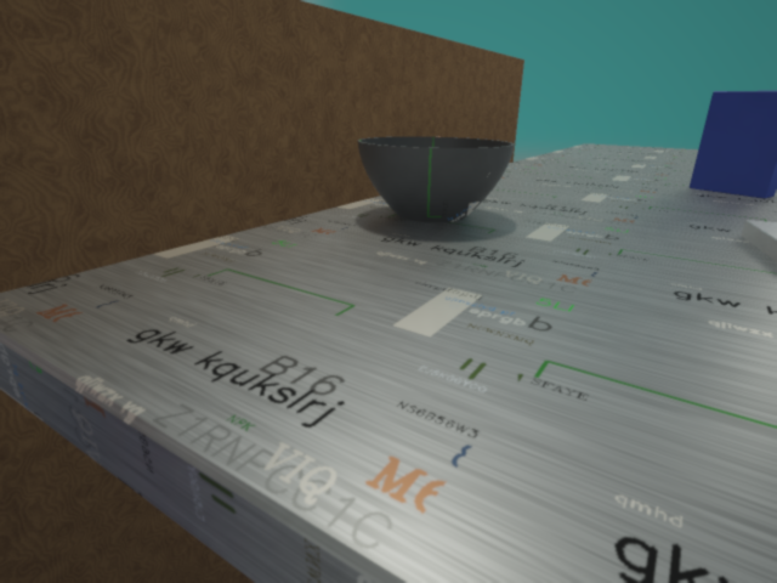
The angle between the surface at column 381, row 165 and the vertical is 19 degrees.
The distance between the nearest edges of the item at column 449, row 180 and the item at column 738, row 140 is 27 cm.
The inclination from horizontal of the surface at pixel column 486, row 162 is 76 degrees.
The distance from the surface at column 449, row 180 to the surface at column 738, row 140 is 35 cm.
